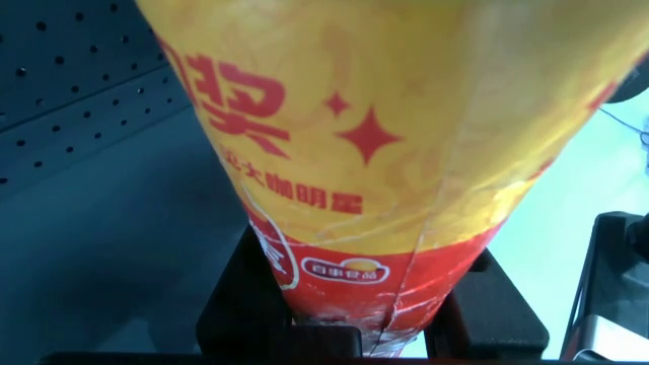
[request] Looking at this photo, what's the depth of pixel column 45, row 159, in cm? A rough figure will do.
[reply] 23 cm
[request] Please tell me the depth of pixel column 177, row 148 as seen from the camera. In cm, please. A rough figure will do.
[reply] 29 cm
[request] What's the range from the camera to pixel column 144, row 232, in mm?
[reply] 240 mm
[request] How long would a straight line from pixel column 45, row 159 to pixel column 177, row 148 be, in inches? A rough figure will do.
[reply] 4 in
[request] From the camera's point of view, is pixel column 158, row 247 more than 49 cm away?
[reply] no
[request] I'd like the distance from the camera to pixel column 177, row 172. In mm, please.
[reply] 279 mm
